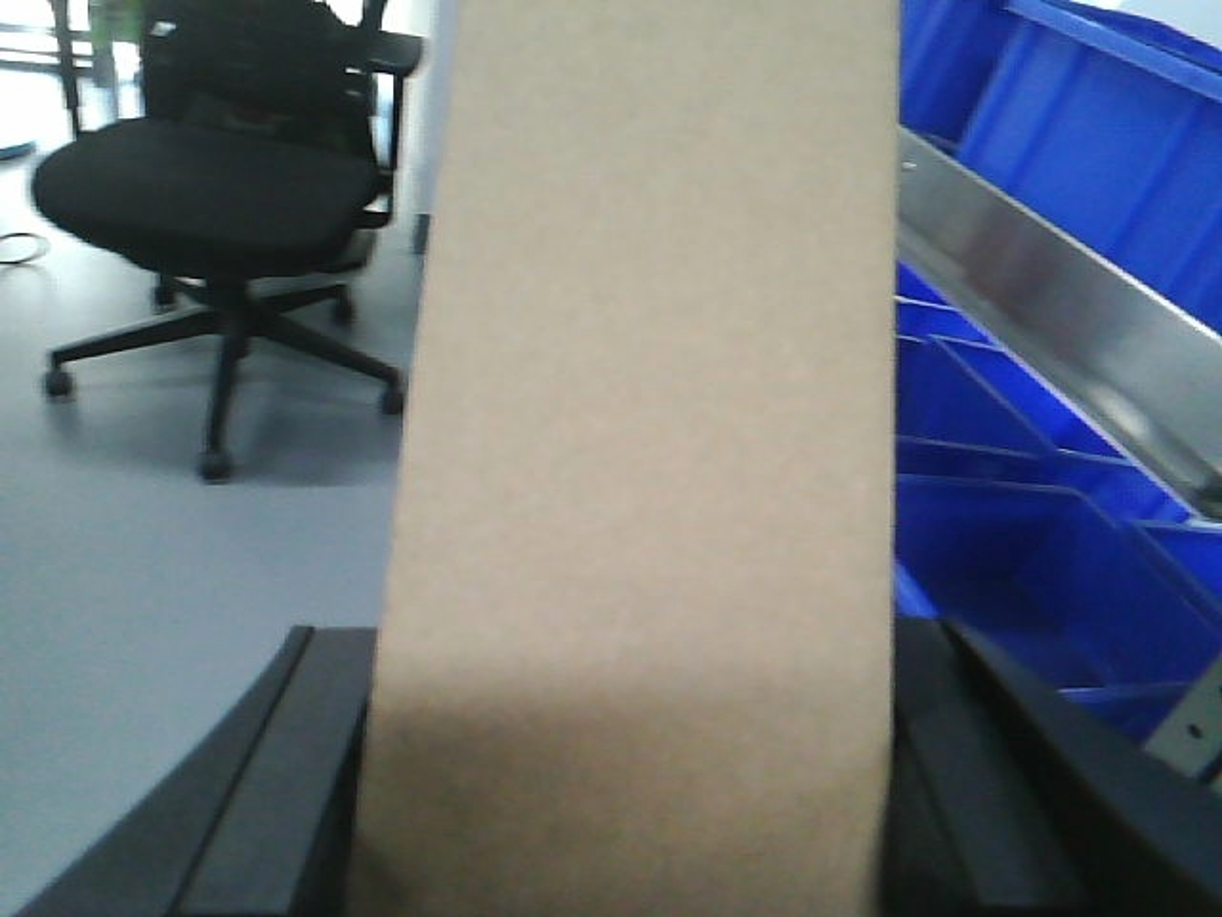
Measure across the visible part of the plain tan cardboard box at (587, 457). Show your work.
Real size ~ 4.5 cm
Opposite edges: (401, 455), (892, 461)
Size in pixels = sqrt((892 - 401)**2 + (461 - 455)**2) = 491 px
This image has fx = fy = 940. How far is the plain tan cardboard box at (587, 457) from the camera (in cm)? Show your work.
Distance = focal length * real size / size in pixels = 940 * 4.5 / 491 = 8.6 cm
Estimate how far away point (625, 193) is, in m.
0.091
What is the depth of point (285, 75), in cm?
173.6
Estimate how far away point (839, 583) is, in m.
0.084
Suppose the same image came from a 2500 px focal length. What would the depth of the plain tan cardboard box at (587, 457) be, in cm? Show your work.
Distance = focal length * real size / size in pixels = 2500 * 4.5 / 491 = 22.9 cm
